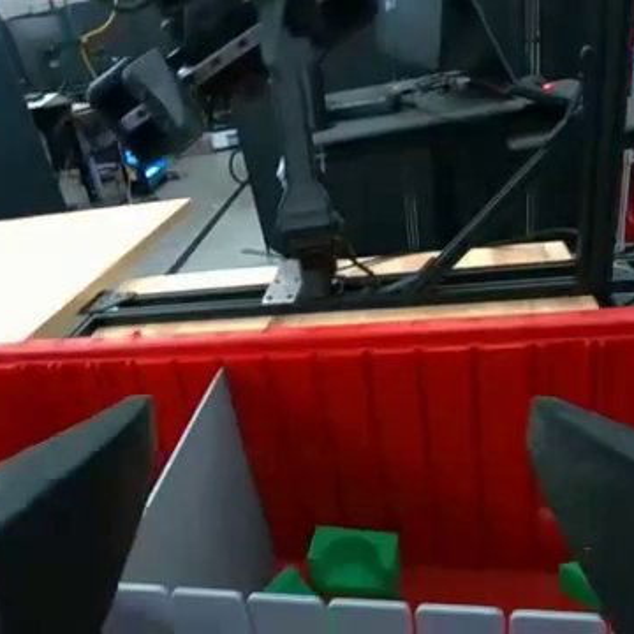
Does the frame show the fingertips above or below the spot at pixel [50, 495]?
above
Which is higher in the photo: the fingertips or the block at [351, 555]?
the fingertips
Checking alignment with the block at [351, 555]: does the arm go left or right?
right
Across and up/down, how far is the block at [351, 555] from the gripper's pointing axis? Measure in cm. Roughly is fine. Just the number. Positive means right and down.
3, 24
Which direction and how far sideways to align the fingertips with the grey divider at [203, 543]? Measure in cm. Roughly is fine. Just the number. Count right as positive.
-6
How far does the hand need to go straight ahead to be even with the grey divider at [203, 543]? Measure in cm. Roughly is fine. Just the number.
17
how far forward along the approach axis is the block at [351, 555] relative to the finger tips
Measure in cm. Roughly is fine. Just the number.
23
